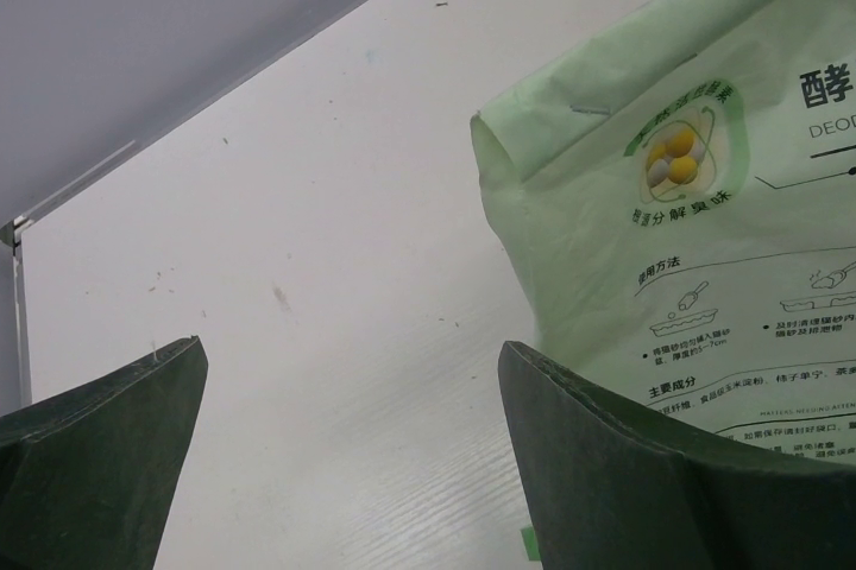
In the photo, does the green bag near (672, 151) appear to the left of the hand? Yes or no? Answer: no
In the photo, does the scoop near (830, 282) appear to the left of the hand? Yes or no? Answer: no
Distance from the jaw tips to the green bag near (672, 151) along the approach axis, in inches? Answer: That'd be 2.2 in.
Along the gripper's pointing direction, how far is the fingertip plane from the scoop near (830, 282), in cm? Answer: Still 3.2 cm.
